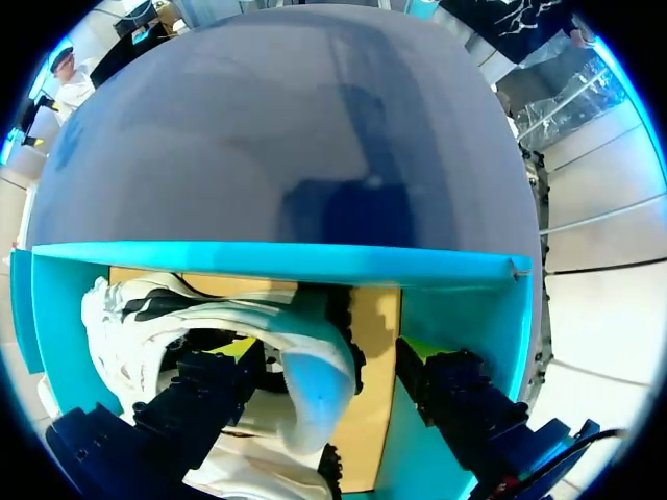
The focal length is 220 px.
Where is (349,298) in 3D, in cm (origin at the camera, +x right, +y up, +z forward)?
(1.5, -3.8, 18.8)

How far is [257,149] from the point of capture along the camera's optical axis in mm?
207

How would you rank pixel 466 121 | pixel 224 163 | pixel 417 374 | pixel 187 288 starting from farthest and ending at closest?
pixel 466 121 → pixel 224 163 → pixel 187 288 → pixel 417 374

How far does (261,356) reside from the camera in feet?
0.327

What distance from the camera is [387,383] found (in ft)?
0.588

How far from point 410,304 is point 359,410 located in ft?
0.386

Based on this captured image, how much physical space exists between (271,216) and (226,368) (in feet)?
0.506

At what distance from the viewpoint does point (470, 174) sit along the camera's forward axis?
0.704ft

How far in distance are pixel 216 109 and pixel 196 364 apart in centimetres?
29.2

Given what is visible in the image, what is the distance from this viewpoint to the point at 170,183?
0.200 meters

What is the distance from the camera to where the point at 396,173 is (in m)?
0.209

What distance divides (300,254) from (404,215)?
0.566 ft

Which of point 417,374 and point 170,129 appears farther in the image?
point 170,129

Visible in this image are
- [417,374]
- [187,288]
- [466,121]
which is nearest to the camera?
[417,374]

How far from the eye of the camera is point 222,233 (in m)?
0.195

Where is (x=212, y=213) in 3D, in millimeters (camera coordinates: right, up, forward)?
(-121, 43, 197)

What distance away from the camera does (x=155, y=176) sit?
20.0 centimetres

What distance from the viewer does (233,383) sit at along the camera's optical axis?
0.062m

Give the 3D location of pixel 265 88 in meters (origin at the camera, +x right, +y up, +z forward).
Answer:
(-0.087, 0.219, 0.219)

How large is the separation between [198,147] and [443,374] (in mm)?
299

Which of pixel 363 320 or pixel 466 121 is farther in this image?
pixel 466 121

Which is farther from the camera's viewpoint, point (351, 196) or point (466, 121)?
point (466, 121)

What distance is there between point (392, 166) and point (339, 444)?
0.299 metres
